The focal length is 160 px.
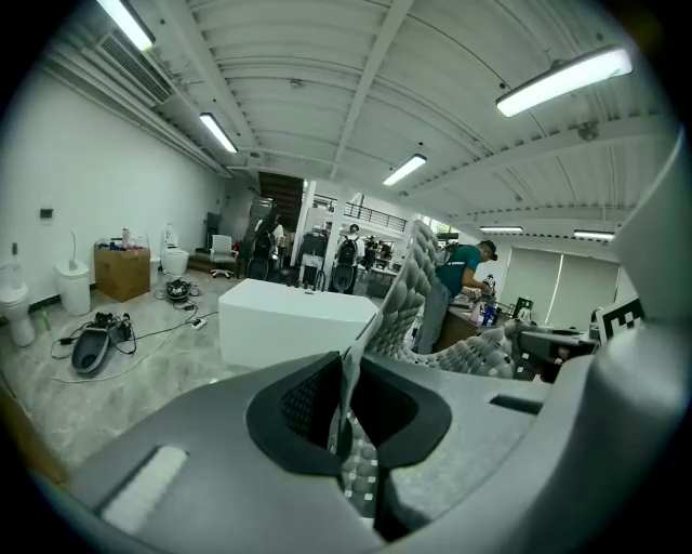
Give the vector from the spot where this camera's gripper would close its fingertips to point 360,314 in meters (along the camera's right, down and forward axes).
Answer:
(0.155, 0.324, 1.374)

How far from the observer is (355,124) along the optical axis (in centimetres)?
179.3

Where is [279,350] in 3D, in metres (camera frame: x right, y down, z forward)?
(-0.520, 0.627, 1.220)

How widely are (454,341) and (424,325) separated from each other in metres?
0.345

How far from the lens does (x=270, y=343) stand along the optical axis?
1179mm

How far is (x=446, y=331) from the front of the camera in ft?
4.911

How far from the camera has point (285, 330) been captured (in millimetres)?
1180

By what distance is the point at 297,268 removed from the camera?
13.338 ft

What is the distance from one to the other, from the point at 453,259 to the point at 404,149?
192.2 centimetres

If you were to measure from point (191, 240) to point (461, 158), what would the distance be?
19.069 feet

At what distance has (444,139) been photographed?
61.71 inches

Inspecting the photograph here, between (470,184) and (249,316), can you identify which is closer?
(249,316)

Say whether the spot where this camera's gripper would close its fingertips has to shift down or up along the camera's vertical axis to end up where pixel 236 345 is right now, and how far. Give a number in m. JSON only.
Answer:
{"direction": "down", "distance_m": 0.527}

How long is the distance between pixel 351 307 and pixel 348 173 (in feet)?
10.686

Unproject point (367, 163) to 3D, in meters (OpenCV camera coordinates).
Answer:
(0.474, -2.162, 2.841)

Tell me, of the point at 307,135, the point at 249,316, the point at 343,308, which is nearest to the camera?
the point at 249,316

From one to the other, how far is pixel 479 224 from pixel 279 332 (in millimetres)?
5070

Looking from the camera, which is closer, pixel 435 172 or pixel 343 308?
pixel 343 308

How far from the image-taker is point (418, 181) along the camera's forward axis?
296.6cm

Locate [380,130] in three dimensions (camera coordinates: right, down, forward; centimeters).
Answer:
(51.4, -198.8, 180.2)

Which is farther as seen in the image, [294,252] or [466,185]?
[294,252]

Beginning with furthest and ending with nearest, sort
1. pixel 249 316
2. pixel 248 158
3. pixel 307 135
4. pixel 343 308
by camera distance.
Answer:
pixel 248 158
pixel 307 135
pixel 343 308
pixel 249 316

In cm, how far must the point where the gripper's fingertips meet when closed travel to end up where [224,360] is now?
158.6

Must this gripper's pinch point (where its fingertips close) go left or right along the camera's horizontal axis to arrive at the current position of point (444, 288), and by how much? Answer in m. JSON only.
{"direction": "right", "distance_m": 0.987}

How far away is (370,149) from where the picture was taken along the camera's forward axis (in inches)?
92.11

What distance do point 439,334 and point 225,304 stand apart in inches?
78.32

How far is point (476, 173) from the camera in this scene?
1745 millimetres
